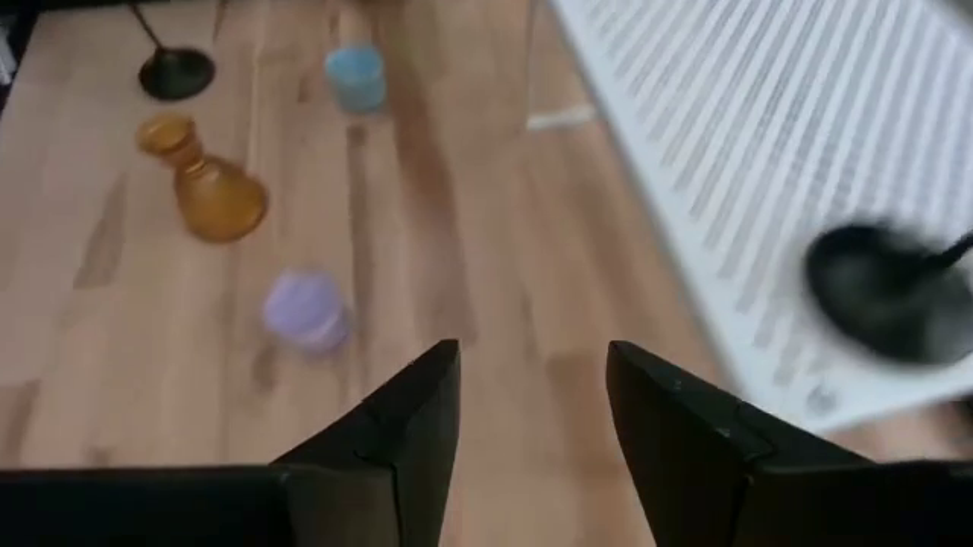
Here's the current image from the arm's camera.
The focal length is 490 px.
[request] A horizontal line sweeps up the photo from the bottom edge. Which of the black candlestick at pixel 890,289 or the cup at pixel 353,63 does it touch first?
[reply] the black candlestick
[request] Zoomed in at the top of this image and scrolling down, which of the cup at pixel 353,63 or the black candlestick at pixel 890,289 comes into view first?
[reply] the cup
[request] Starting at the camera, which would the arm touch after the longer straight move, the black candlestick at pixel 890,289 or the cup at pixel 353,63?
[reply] the cup
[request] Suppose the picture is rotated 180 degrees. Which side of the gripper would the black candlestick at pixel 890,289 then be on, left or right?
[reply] left
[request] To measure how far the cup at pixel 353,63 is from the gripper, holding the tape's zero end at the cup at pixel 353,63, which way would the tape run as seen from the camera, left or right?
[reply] right
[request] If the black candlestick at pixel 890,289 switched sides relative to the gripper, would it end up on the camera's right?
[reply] no
